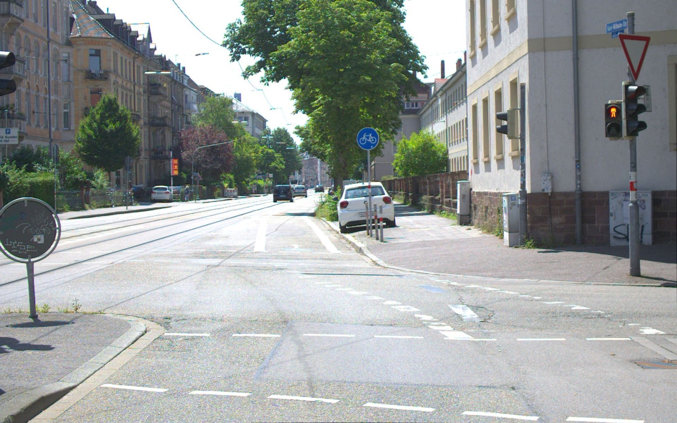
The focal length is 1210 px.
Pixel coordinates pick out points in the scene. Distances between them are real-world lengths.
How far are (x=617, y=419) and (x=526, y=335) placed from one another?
4.42 meters

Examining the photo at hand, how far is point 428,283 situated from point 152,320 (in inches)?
251

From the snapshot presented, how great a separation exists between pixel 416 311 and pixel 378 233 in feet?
64.1

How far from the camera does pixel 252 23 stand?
62.2 metres

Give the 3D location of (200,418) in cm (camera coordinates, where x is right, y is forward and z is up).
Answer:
(-89, 791, -138)

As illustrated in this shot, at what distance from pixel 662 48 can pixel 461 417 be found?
1648cm

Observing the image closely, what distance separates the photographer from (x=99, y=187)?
76598 mm

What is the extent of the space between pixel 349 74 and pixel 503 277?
33.2 meters

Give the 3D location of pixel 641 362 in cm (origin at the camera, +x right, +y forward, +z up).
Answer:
(268, 1059, -135)

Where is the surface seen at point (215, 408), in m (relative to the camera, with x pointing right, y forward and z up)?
(-0.83, 8.25, -1.37)

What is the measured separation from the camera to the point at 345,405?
8.39 m

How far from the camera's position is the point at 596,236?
77.5 ft

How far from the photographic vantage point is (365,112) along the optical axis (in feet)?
176

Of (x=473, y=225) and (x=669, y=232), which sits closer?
(x=669, y=232)

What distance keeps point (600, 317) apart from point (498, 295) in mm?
2663

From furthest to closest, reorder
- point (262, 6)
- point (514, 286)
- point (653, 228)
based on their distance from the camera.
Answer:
point (262, 6) → point (653, 228) → point (514, 286)

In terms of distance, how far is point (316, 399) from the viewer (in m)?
8.70

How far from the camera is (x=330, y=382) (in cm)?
942

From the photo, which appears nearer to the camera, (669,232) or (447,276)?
(447,276)

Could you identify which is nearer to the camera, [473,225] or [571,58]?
[571,58]

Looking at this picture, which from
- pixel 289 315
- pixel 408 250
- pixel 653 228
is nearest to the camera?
pixel 289 315

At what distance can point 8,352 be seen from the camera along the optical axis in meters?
10.6

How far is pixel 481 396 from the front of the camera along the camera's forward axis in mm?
9018
